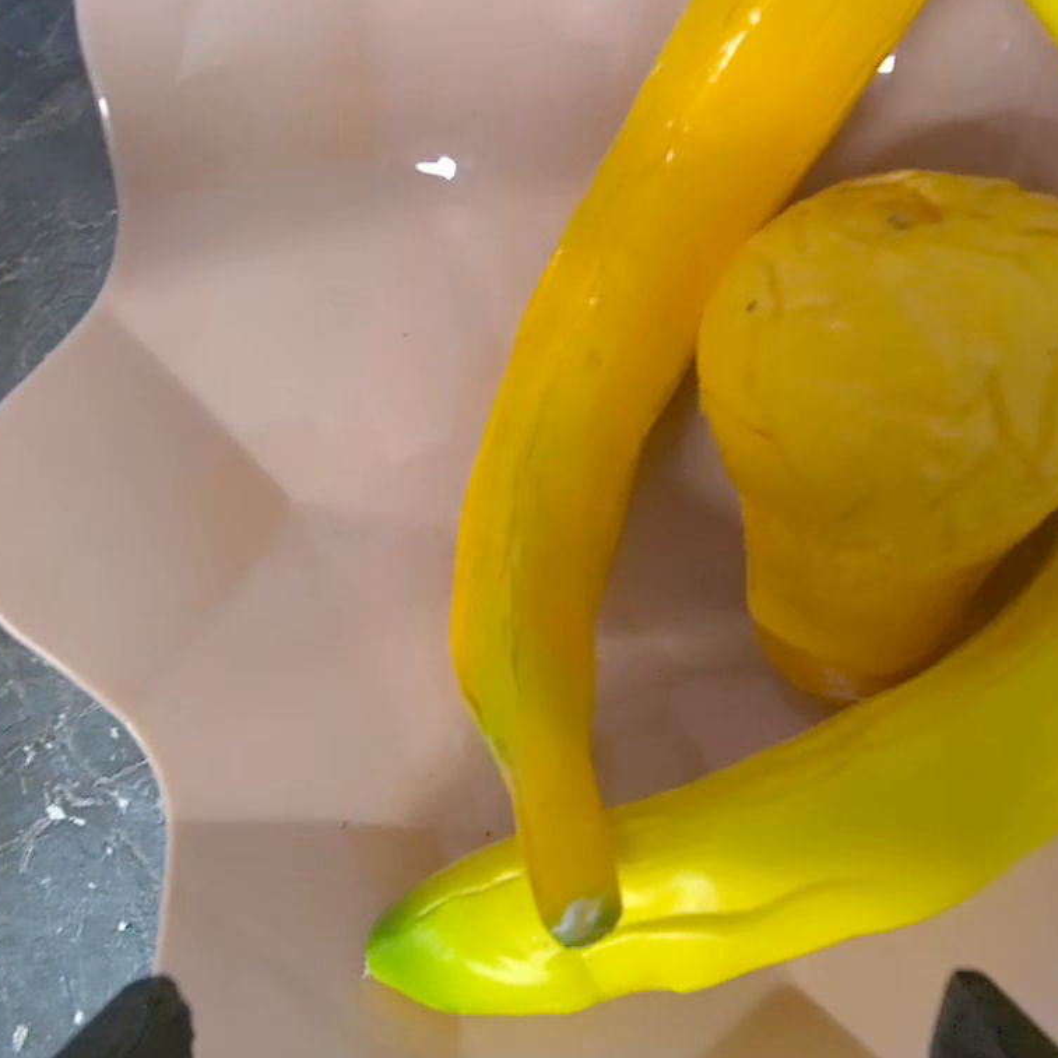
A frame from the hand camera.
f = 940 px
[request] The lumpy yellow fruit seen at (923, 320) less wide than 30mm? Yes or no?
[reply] No.
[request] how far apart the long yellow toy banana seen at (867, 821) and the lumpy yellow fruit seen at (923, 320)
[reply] Roughly 67mm.
